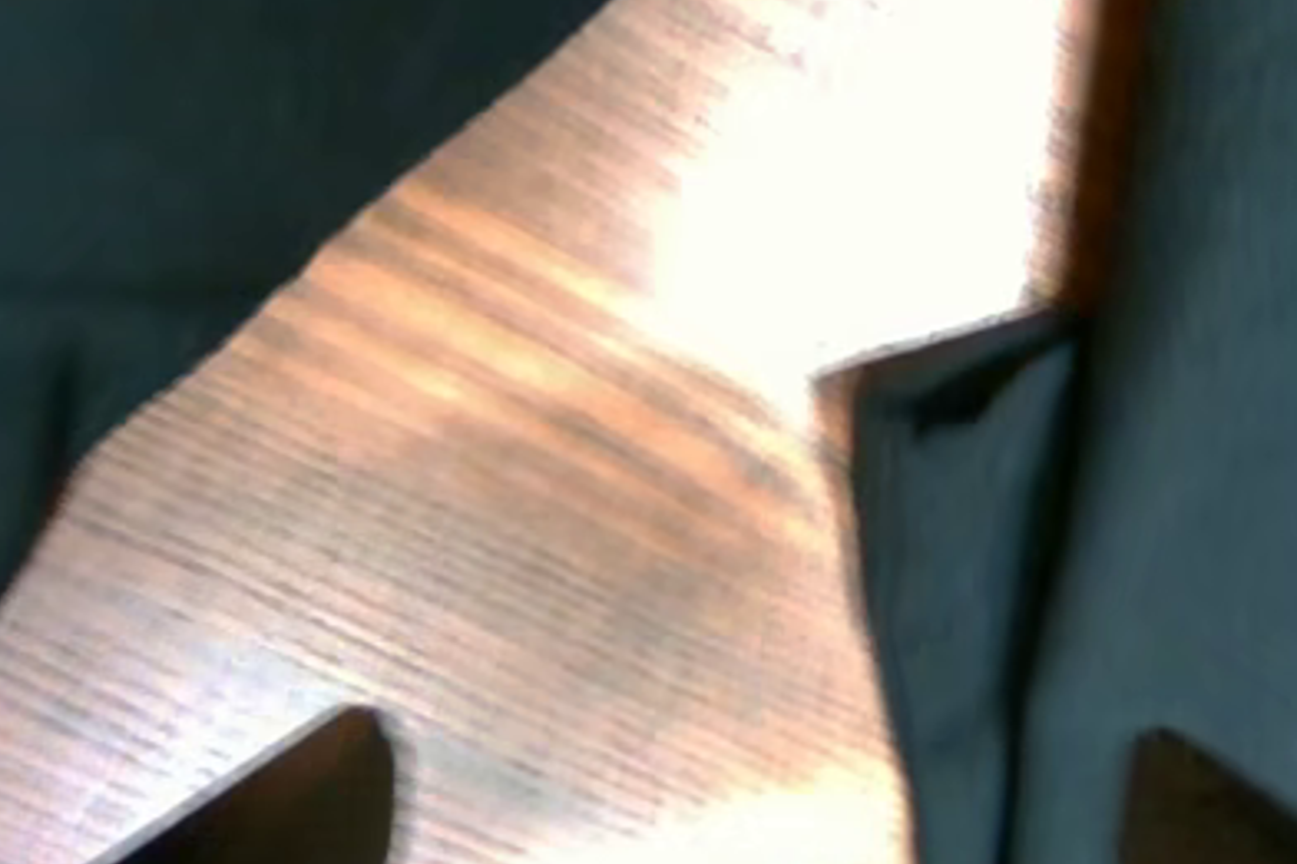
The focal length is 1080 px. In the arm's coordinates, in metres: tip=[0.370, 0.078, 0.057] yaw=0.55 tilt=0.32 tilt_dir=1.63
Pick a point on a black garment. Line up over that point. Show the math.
Black garment: pixel (110, 18)
Going straight down, the gripper lands at: (687, 536)
Offset right in the picture ≈ -0.067 m
Offset up in the picture ≈ 0.069 m
Picture right, in the arm's axes = (cos(yaw), sin(yaw)) = (cos(0.55), sin(0.55)) = (0.853, 0.523)
Picture up, in the arm's axes = (-sin(yaw), cos(yaw)) = (-0.523, 0.853)
Move = offset right × picture right + offset up × picture up = -0.067 × (0.853, 0.523) + 0.069 × (-0.523, 0.853) = (-0.093, 0.024) m
Goal = tip + move = (0.370, 0.078) + (-0.093, 0.024) = (0.277, 0.102) m
Distance to move = √((-0.093)² + 0.024²) = 0.096 m
Already lined up (within 0.02 m)? 0.096 ≥ 0.02, so no
